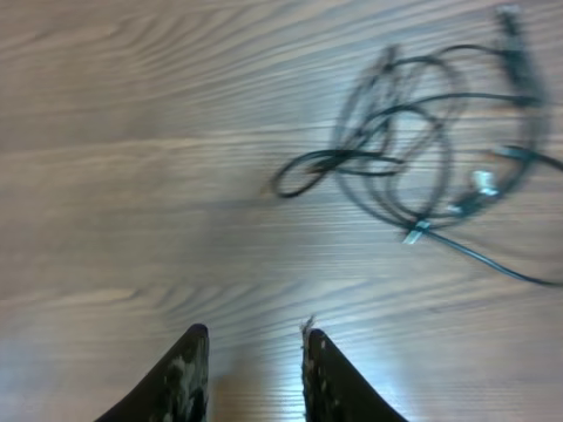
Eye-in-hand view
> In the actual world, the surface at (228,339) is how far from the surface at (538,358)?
Taking depth into account, the surface at (228,339) and the surface at (538,358) are 32.4 centimeters apart.
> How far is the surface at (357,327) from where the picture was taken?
In camera coordinates, the surface at (357,327) has a depth of 40.8 centimeters.
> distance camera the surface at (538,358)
The depth of the surface at (538,358) is 40.2 centimeters.
